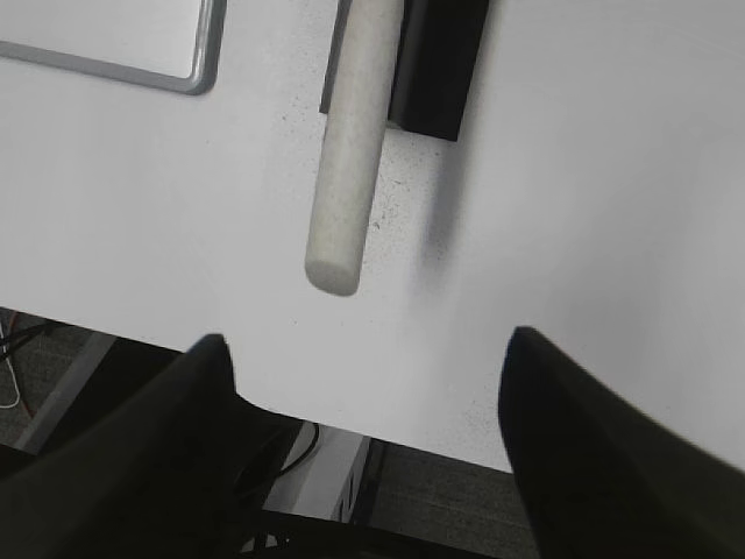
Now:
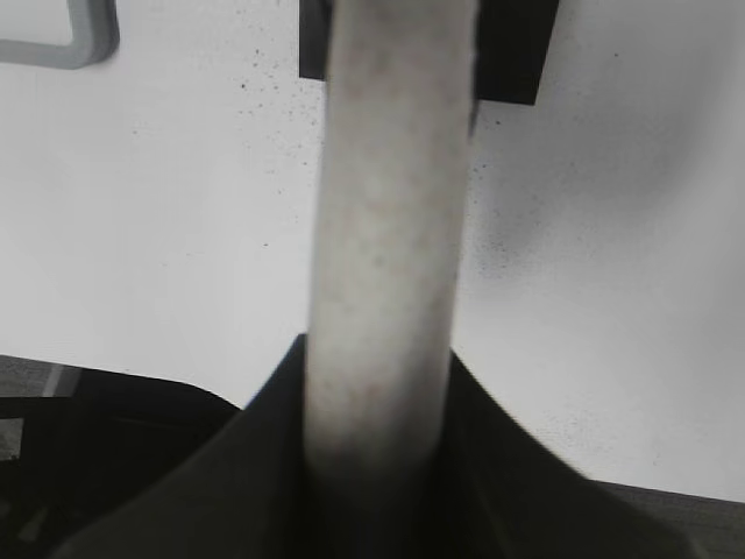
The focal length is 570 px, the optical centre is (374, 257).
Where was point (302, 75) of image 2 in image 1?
[320, 111]
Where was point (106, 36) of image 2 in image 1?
[209, 75]
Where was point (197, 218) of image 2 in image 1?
[232, 205]
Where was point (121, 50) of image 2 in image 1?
[215, 88]
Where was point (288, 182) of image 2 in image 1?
[299, 183]
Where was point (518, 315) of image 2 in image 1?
[445, 299]
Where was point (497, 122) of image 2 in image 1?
[436, 153]
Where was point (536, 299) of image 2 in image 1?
[458, 287]
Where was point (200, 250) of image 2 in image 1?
[227, 231]
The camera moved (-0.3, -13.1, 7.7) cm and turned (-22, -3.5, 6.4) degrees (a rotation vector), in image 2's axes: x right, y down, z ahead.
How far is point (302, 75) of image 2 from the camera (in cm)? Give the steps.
Match in image 1: (320, 111)
Lens distortion: small
With the camera's turn undone = (320, 111) rotated by (22, 3.5, -6.4) degrees = (315, -154)
Shift in y = -154 - 75 = -229 px
Pixels from centre = -154 - 257 = -411 px
Depth = (focal length × move down - pixels from centre × move ahead) / shift = (570 × (-13.1) - (-411) × 7.7) / (-229) = (-7467 - (-3164.7)) / (-229) = -4302.3 / (-229) = 18.8 cm
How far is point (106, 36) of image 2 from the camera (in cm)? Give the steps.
Match in image 1: (209, 75)
Lens distortion: small
With the camera's turn undone = (209, 75) rotated by (22, 3.5, -6.4) degrees = (177, -184)
Shift in y = -184 - 36 = -220 px
Pixels from centre = -184 - 257 = -441 px
Depth = (focal length × move down - pixels from centre × move ahead) / shift = (570 × (-13.1) - (-441) × 7.7) / (-220) = (-7467 - (-3395.7)) / (-220) = -4071.3 / (-220) = 18.5 cm
